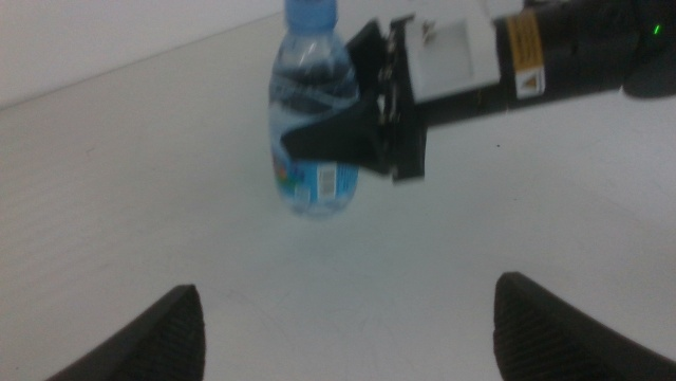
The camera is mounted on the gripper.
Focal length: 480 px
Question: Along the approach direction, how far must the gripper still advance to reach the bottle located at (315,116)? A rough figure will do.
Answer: 19 centimetres forward.

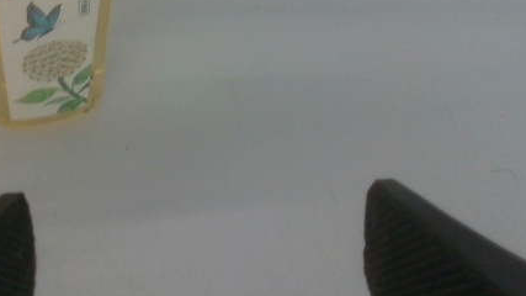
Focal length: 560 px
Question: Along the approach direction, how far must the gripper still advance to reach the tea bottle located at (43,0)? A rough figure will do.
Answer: 12 centimetres forward.

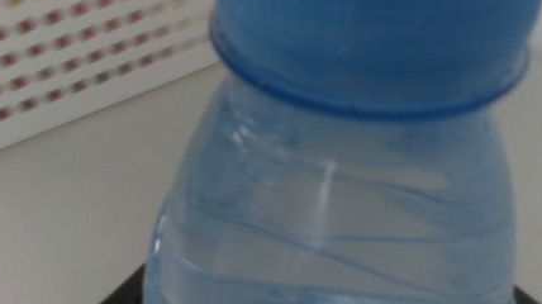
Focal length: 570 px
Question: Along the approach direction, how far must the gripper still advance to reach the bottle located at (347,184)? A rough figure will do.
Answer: 20 centimetres forward.

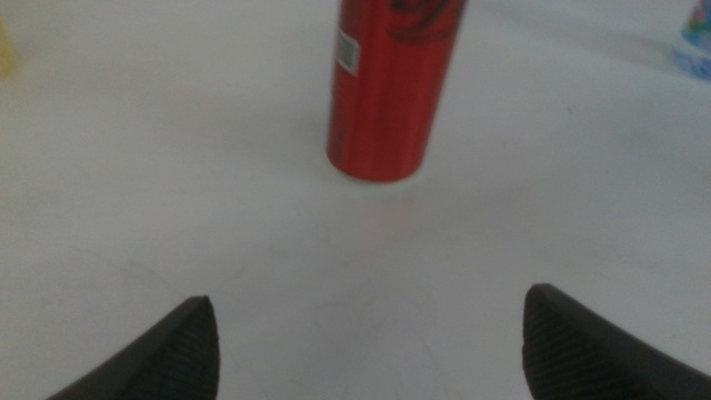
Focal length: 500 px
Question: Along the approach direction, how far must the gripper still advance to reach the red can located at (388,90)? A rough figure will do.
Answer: 14 centimetres forward.

